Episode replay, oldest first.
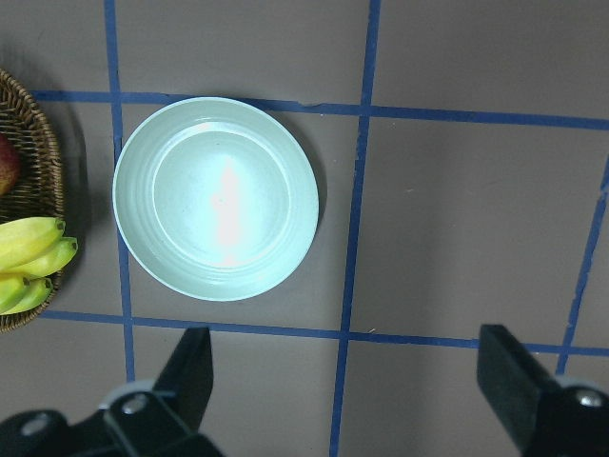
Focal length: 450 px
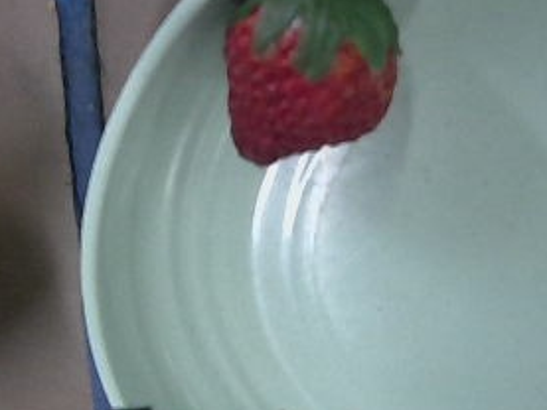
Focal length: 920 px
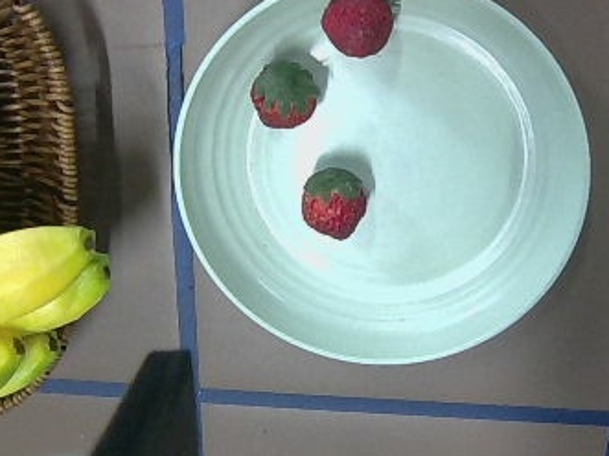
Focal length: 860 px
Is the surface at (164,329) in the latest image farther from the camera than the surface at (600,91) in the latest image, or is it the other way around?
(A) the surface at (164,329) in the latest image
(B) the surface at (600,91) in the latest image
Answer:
(A) the surface at (164,329) in the latest image
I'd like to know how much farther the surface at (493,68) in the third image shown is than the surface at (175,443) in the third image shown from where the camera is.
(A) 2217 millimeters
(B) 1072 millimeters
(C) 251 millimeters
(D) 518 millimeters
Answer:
(C) 251 millimeters
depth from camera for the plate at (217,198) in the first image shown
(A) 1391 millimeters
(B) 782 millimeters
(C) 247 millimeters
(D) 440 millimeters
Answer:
(D) 440 millimeters
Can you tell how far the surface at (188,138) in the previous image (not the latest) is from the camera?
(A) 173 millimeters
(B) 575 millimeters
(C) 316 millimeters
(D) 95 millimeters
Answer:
(A) 173 millimeters
